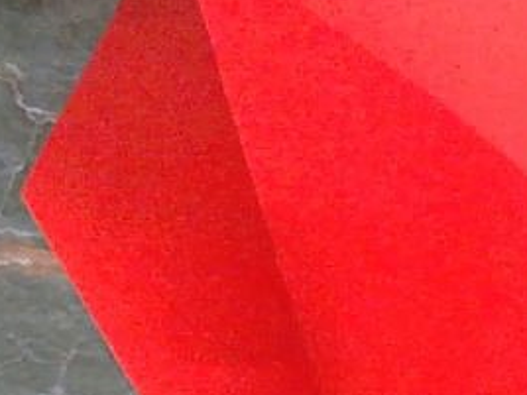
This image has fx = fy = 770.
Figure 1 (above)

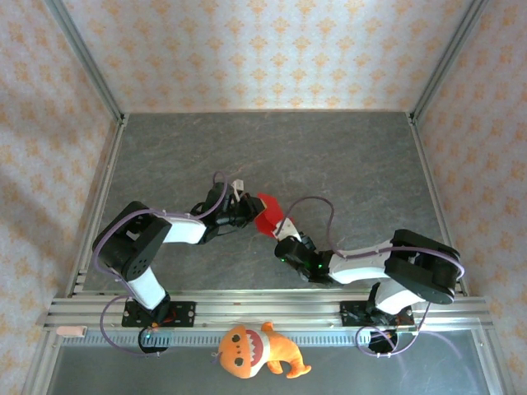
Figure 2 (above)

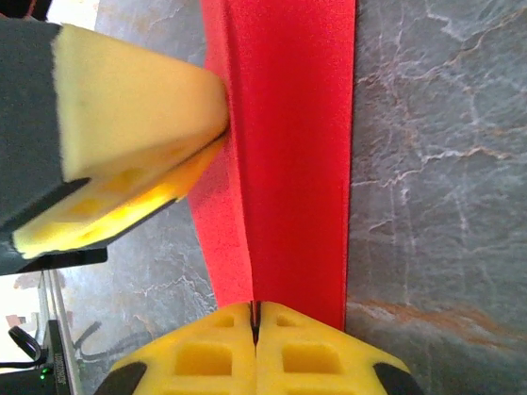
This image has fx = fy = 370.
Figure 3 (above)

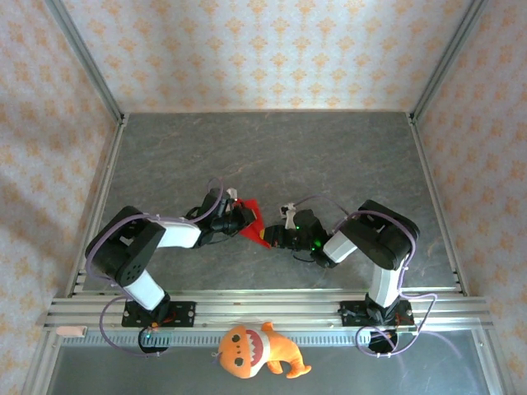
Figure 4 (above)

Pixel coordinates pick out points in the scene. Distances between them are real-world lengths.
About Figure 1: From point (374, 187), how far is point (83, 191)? About 2 in
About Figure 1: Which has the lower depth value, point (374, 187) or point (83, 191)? Point (374, 187)
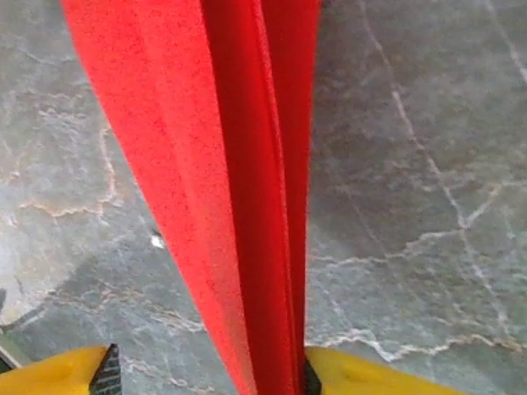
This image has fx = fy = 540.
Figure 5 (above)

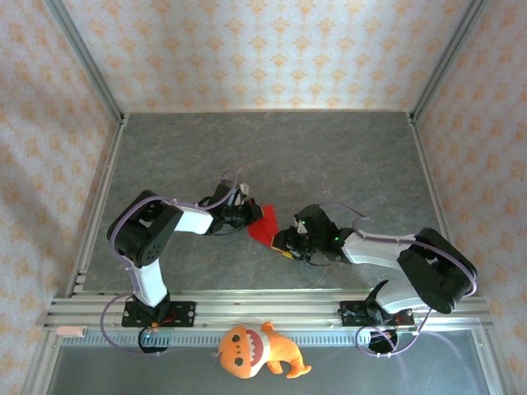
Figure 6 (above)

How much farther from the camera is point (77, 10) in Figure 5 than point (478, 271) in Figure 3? 3 in
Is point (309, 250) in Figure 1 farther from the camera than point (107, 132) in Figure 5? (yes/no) No
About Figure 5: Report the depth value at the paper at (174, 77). About 4 in
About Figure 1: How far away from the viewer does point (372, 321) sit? About 4 in
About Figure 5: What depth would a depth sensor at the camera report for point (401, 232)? About 4 in
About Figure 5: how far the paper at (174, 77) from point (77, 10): About 2 in
